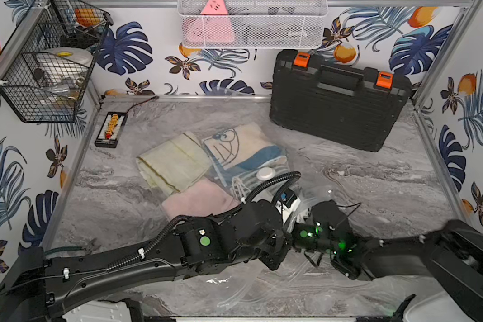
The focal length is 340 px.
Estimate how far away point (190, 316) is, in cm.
79.2
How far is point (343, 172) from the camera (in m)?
1.041
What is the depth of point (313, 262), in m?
0.761
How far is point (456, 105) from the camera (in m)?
1.060
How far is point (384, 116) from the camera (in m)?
0.933
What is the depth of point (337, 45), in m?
1.100
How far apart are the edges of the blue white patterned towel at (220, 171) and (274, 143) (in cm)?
19.2
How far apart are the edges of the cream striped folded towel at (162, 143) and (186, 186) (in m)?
0.178
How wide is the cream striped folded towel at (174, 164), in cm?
19.1
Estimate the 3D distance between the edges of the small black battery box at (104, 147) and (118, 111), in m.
0.140
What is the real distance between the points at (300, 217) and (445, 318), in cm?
33.1
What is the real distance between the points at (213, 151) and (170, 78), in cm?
36.1
